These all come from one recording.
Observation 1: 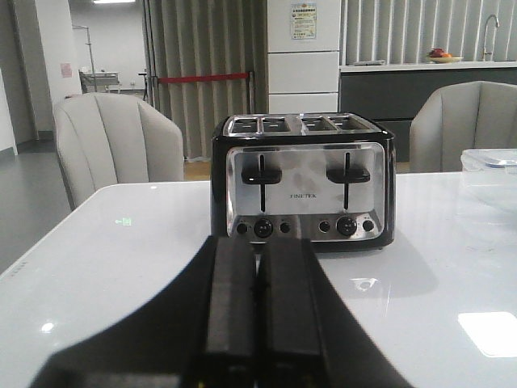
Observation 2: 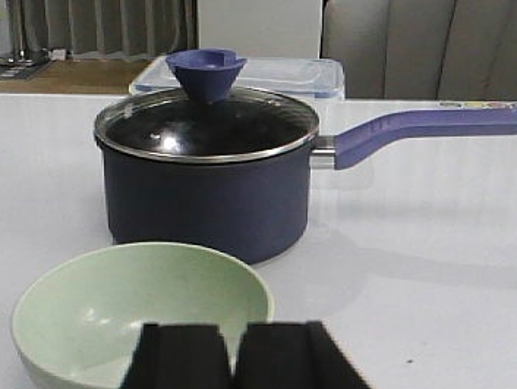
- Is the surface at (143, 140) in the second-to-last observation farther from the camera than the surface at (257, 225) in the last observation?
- yep
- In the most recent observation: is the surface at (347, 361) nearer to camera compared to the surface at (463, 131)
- yep
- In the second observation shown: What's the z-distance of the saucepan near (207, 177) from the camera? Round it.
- about 49cm
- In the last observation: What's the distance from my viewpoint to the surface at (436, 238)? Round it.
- about 58cm
